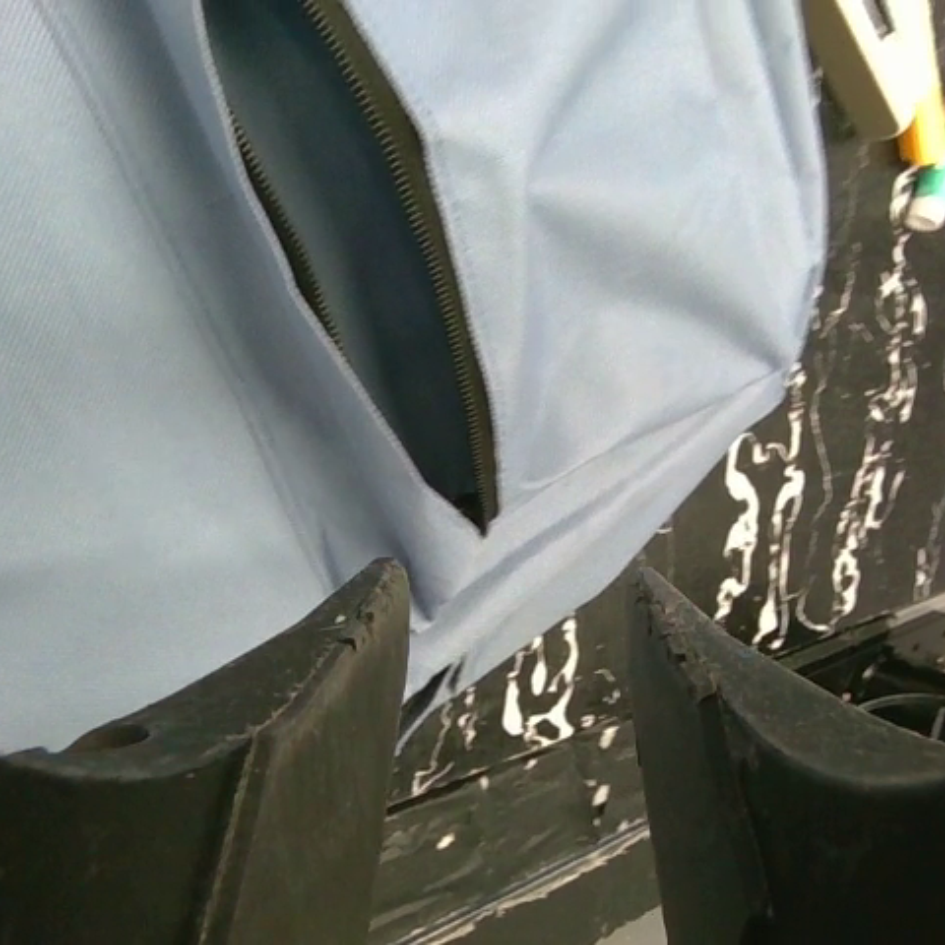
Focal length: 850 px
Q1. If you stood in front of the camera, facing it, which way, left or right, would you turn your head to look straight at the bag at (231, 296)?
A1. right

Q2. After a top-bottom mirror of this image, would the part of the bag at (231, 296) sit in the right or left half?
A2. left

